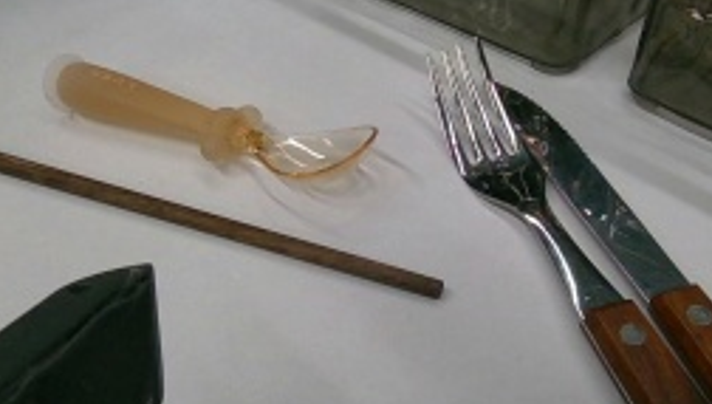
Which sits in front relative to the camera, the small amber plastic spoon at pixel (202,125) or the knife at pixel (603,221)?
knife
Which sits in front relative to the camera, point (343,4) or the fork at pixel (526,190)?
fork at pixel (526,190)
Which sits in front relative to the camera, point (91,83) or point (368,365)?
point (368,365)
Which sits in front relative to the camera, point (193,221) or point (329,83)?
point (193,221)
